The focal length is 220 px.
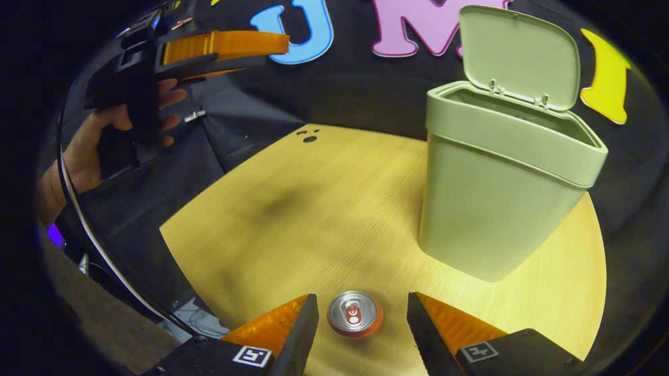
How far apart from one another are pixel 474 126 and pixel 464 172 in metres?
0.059

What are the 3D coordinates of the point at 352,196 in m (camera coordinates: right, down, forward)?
(0.039, 0.021, 0.482)

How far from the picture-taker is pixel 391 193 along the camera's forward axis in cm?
47.0

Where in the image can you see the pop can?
[354, 313]

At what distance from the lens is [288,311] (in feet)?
0.382

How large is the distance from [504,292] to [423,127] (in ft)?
1.784

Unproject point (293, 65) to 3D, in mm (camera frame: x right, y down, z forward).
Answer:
(-147, -467, 616)

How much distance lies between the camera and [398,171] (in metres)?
0.532

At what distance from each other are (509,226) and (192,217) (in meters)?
0.701

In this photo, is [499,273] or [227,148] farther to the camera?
[227,148]

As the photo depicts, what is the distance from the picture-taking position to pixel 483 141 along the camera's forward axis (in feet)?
0.537

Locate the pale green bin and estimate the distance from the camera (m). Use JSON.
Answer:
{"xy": [500, 186], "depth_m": 0.174}

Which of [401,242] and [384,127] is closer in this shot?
[401,242]

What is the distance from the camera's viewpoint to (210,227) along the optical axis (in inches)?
18.84

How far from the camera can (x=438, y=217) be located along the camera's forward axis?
267 mm

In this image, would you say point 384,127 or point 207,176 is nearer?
point 384,127

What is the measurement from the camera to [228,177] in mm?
671

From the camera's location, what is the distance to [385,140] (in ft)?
2.242

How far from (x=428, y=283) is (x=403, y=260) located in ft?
0.204
